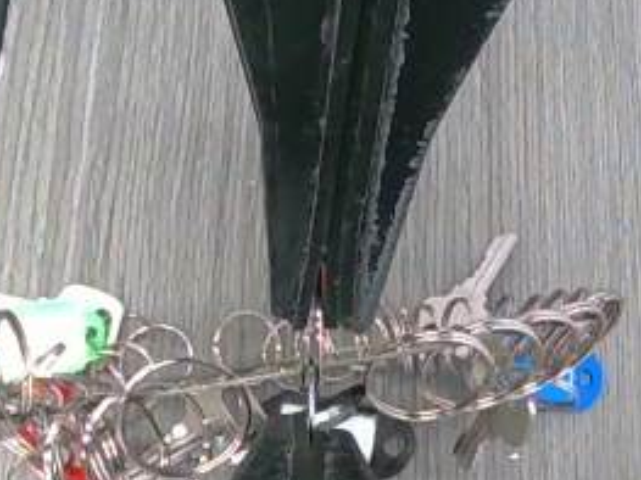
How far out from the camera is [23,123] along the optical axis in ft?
0.983

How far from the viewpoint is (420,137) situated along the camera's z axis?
0.386 ft

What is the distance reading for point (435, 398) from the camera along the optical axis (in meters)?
0.286

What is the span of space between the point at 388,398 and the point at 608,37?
163 millimetres

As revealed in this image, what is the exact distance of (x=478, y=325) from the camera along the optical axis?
0.911 feet

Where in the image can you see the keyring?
(381, 344)

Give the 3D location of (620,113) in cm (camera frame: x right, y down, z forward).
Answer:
(10.7, -4.4, 34.5)

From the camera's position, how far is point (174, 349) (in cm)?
28.4

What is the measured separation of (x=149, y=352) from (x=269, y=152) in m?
0.172

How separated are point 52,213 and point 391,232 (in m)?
0.186

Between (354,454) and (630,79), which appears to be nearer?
(354,454)

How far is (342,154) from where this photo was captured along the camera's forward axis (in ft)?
0.395

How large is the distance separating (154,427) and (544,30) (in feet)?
0.654

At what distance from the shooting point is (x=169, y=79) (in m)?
0.314

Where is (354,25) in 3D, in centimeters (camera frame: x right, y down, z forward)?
(0.4, -2.3, 10.7)

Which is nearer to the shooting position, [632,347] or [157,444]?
[157,444]

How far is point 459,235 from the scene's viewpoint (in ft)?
1.037
